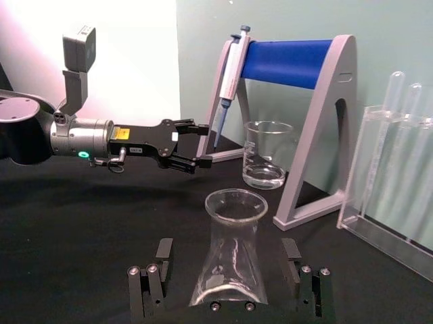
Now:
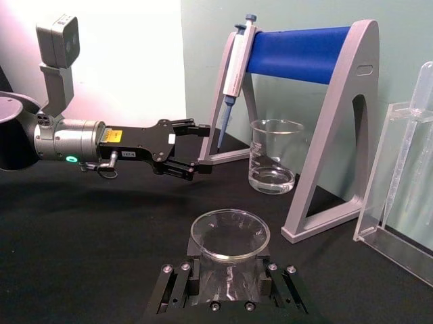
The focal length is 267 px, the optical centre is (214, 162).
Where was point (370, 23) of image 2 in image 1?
[349, 38]
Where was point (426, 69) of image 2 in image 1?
[395, 78]
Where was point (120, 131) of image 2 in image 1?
[128, 130]
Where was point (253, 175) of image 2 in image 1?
[247, 172]
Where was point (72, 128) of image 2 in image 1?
[85, 126]
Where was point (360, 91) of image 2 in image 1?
[341, 95]
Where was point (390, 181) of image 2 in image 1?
[368, 175]
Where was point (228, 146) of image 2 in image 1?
[223, 146]
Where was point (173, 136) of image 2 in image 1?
[176, 134]
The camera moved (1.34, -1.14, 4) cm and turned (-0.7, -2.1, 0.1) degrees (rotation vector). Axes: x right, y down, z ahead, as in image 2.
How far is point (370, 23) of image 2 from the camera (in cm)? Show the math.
Same point in image 1: (349, 38)
Lens distortion: small
Without the rotation = (349, 38) rotated by (0.7, 2.1, -0.1) degrees = (362, 31)
Disparity in x = 362 − 370 = -8 px, too small to triangulate
Estimated depth ≈ 28.2 cm
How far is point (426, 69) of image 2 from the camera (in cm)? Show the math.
Same point in image 1: (395, 78)
Lens distortion: small
Without the rotation = (395, 78) rotated by (0.7, 2.1, -0.1) degrees = (410, 72)
Disparity in x = 410 − 426 = -16 px
Pixels from centre = 410 − 214 = 196 px
Depth = (focal length × move right − pixels from centre × move ahead) ÷ disparity = (267 × 1.34 − 196 × 4) ÷ (-16) = (357.78 − 784) ÷ (-16) = -426.22 ÷ (-16) = 26.6 cm
